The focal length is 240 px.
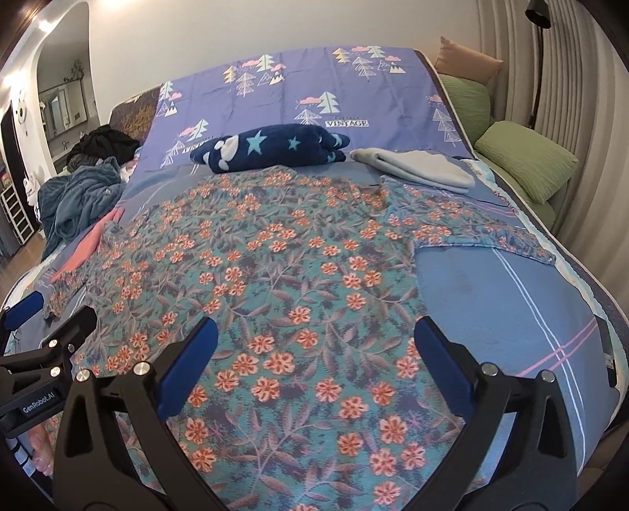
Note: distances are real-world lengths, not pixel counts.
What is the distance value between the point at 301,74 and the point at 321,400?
122.8cm

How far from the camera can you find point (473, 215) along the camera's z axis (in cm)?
33.9

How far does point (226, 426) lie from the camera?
0.420 feet

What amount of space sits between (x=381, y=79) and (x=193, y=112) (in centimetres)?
92.9

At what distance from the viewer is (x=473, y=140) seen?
0.964m

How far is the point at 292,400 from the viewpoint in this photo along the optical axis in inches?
5.73

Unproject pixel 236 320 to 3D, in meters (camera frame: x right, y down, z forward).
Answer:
(-0.069, 0.063, 0.201)

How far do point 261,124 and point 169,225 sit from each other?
0.689m

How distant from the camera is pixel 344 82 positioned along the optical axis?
35.81 inches

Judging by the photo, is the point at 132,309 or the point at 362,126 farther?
the point at 362,126

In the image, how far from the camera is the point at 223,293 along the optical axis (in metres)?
0.227

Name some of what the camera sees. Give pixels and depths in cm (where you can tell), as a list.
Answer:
- pillows [523, 156]
- bed [491, 307]: 19.7 cm

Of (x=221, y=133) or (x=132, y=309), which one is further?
(x=221, y=133)

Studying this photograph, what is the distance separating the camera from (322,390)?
15.1cm

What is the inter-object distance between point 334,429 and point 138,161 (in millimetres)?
1266

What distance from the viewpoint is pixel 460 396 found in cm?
6.0

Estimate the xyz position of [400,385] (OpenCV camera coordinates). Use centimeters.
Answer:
(6.2, 10.0, 14.8)

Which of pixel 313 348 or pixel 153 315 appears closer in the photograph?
pixel 313 348
